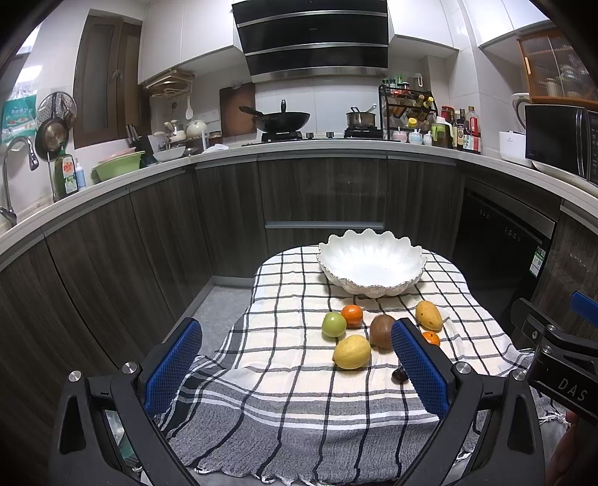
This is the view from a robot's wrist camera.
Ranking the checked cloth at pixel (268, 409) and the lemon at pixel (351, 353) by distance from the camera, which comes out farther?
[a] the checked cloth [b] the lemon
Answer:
b
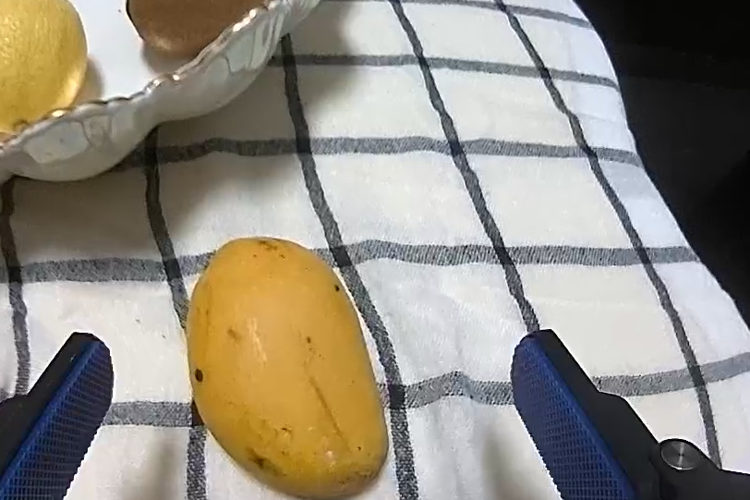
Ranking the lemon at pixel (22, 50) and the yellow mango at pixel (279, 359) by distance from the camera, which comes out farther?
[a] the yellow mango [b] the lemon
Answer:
b
